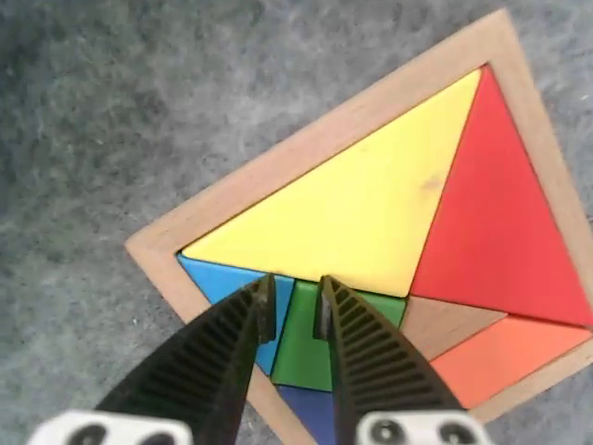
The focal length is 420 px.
What depth does the camera see point 139,387 at? [cm] Roughly is fine.
About 8 centimetres.
Any tray in view? Answer yes or no.
Yes.
